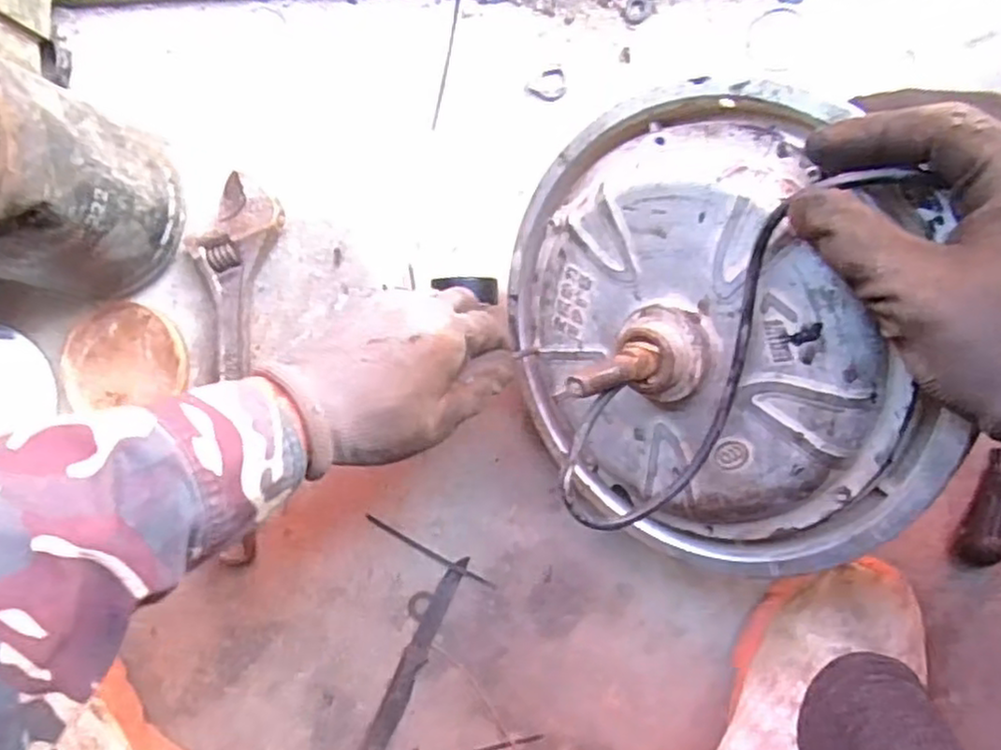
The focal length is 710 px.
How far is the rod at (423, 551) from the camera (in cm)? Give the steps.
Edges: (365, 514), (494, 587)
True span: about 11.1 cm
Span in pixels = sqrt((494 - 365)^2 + (587 - 514)^2) = 148 px
Distance = focal length * true span / span in pixels = 710 * 11.1 / 148 = 53.2 cm
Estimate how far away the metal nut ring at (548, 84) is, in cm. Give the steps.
Edges: (524, 87), (567, 87)
True span: about 3.0 cm
Span in pixels = 567 - 524 = 43 px
Distance = focal length * true span / span in pixels = 710 * 3.0 / 43 = 49.5 cm
